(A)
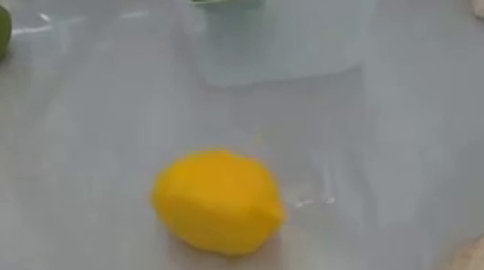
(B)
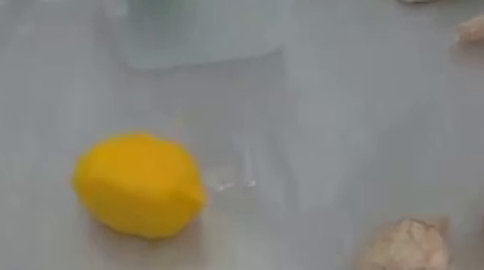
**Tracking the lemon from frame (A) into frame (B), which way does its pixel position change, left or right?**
Left

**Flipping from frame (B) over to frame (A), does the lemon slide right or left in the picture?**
Right

